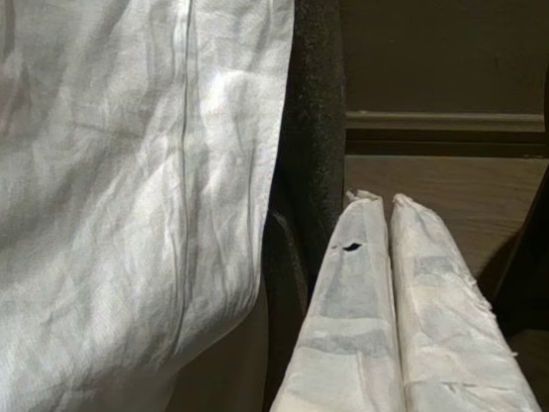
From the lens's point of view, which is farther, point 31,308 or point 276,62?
point 276,62

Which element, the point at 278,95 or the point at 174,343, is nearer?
the point at 174,343

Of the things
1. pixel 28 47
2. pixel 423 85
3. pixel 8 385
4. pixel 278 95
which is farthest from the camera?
pixel 423 85

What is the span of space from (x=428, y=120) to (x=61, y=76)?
2.358 ft

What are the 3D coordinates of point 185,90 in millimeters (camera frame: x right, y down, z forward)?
(-30, -40, 230)

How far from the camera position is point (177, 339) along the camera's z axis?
0.670ft

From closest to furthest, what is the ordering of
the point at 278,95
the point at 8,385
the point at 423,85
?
the point at 8,385 → the point at 278,95 → the point at 423,85

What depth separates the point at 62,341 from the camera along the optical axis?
0.171 meters

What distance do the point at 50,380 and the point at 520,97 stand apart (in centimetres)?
74.8

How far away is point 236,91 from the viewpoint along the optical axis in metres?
0.240

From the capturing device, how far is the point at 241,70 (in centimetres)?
24.1

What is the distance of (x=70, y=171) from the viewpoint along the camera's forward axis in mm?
191

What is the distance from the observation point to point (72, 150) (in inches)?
7.60

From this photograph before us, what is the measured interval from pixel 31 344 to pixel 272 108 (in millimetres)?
122

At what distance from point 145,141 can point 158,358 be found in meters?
0.070

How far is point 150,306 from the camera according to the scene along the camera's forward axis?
0.193 m

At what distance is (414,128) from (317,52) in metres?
0.422

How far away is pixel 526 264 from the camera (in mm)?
604

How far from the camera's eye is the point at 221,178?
23.1 centimetres

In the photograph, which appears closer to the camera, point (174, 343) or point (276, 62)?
point (174, 343)

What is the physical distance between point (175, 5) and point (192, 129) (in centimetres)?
4.4

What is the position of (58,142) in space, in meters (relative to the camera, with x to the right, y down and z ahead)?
(-0.060, -0.018, 0.189)

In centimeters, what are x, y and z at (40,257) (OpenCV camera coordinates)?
(-6.2, 1.4, 17.7)
